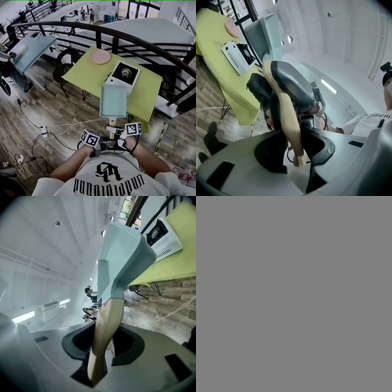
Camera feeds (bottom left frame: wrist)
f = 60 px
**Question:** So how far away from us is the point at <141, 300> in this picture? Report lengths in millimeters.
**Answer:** 1255 mm

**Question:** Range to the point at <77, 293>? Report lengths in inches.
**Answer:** 214.4 in

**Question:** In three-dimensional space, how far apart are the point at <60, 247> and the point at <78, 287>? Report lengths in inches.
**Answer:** 140.5 in

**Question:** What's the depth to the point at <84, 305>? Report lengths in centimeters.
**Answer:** 600.1 cm

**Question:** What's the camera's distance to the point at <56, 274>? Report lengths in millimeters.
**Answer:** 2729 mm

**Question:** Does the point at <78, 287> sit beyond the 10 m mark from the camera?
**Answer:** No

